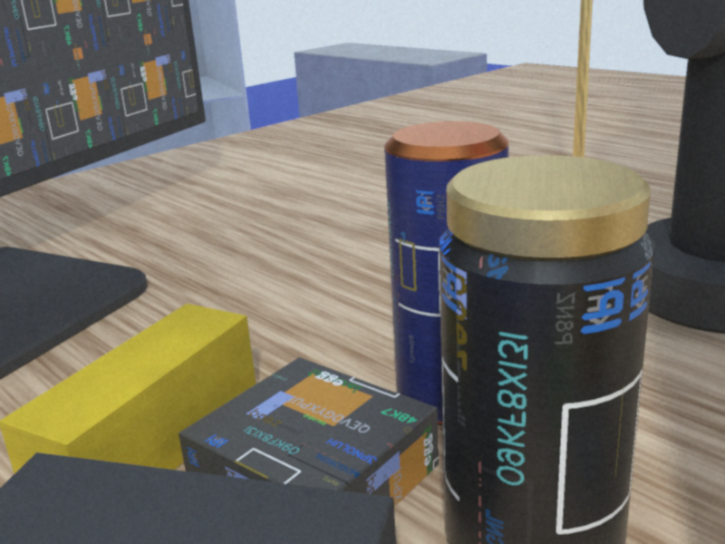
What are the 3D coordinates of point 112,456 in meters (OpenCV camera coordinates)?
(-0.100, 0.074, 0.308)

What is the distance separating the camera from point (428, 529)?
30.1cm

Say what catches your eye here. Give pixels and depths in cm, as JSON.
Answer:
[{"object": "jar", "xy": [543, 348], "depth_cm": 22.3}, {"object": "block", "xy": [140, 393], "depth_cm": 31.7}]

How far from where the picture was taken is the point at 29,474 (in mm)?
267

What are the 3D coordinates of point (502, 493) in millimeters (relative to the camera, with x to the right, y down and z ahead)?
(45, 71, 249)

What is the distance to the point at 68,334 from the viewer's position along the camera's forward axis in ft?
1.526

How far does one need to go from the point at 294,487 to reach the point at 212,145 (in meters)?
0.699

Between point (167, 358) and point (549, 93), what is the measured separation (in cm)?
83.9

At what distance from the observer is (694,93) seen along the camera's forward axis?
16.32 inches

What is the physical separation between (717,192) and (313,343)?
23.7 centimetres

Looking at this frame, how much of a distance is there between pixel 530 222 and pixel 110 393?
193 mm

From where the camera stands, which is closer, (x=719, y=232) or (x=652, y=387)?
(x=652, y=387)

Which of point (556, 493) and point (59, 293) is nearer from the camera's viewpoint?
point (556, 493)

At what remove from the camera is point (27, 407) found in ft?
1.018

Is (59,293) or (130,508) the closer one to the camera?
(130,508)

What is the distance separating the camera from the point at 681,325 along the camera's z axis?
0.436 m

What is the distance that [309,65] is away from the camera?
11.213 feet

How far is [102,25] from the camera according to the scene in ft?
1.842
